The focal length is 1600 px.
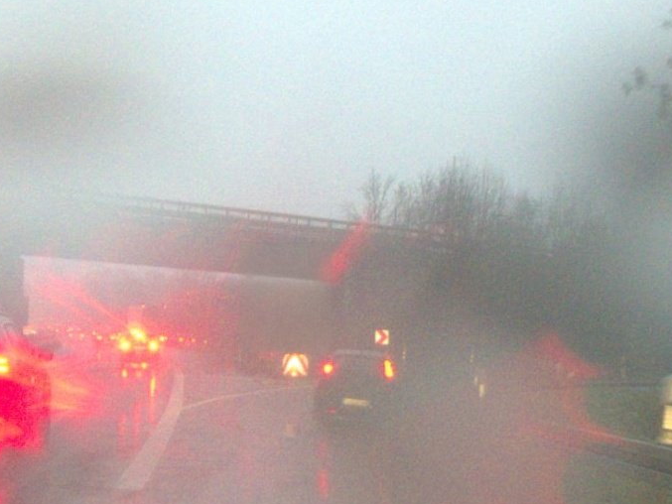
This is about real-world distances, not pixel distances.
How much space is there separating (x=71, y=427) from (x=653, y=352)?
7.01 metres

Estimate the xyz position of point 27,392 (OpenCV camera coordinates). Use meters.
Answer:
(-3.35, 1.45, 17.24)

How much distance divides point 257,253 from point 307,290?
288cm

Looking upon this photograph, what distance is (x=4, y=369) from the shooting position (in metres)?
17.3

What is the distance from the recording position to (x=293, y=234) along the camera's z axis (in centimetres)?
7532

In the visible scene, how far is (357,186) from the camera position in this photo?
75249mm

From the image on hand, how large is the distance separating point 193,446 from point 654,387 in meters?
39.3

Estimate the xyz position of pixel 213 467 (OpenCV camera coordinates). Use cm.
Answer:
(-394, 661, 5115)

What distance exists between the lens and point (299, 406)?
51529 mm

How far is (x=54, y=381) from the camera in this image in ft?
56.8

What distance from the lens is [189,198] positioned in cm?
7499

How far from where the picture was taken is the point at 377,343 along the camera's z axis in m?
59.4

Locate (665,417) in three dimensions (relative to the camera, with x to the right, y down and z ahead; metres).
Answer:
(2.62, 1.26, 12.78)

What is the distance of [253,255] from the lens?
75.3 m

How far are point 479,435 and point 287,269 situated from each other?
50700 mm

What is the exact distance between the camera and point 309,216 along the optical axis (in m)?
75.4

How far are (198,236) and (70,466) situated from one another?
5799 cm

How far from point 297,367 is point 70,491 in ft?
113
